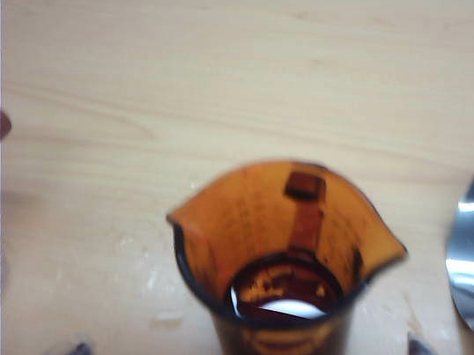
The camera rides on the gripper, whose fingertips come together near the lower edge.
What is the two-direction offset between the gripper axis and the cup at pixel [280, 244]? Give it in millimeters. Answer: right: 5, down: 22
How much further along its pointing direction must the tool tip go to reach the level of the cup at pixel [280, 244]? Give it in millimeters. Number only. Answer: 67
